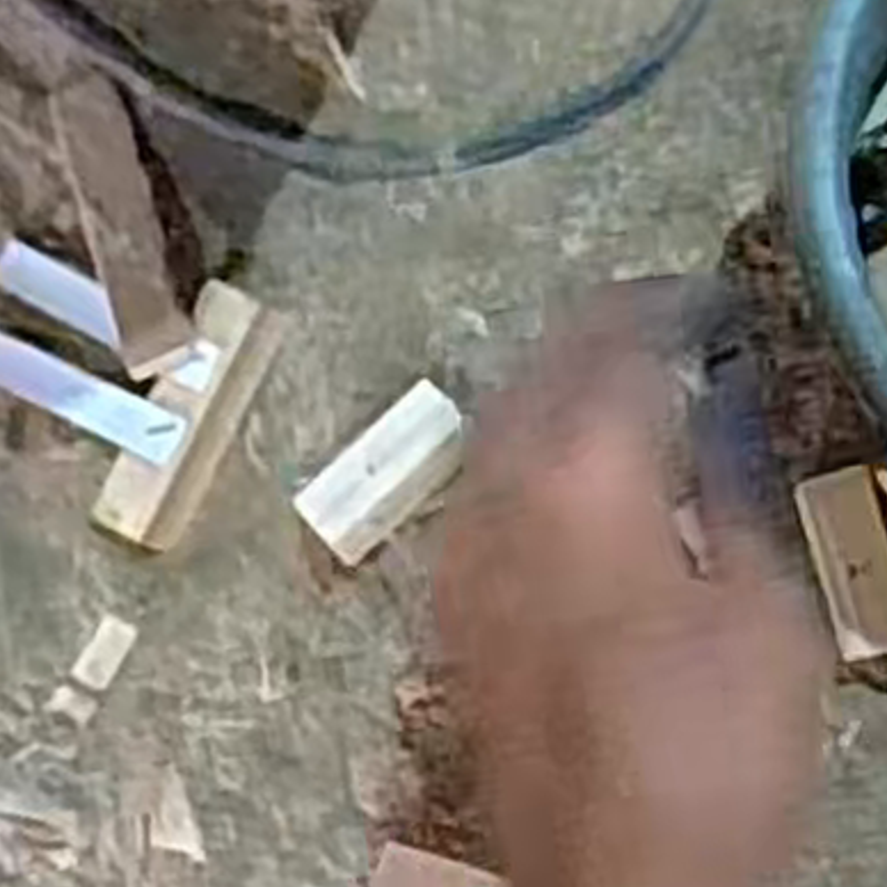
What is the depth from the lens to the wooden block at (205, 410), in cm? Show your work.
Opposite edges: (252, 297), (127, 544)
Real size across the line of sight ≈ 7.8 cm
Size in pixels = √((252 - 127)² + (544 - 297)²) = 277 px
Focal length ≈ 1790 px
Depth = focal length · real size / size in pixels = 1790 · 7.8 / 277 = 50.4 cm
